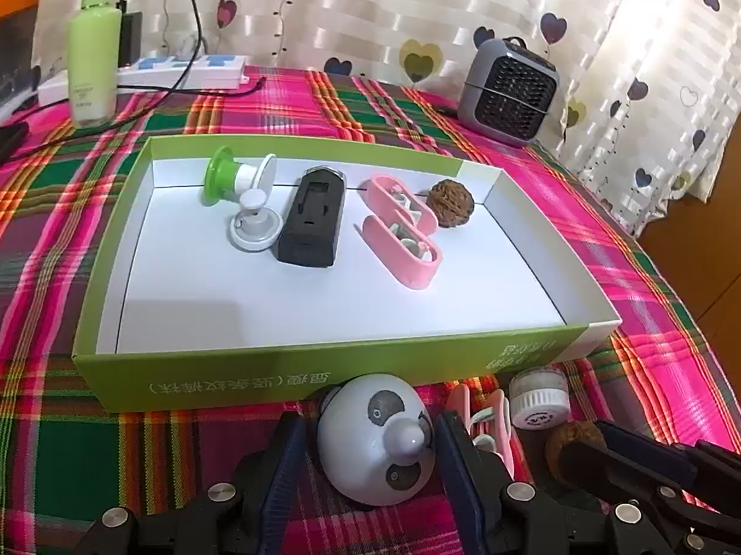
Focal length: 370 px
Which side of the white panda-faced ball is the green box seen at (x=226, y=381) on in the image, left or right?
Left.

Is the width of the white panda-faced ball too great for fingers that open to 5 cm?
Nope.

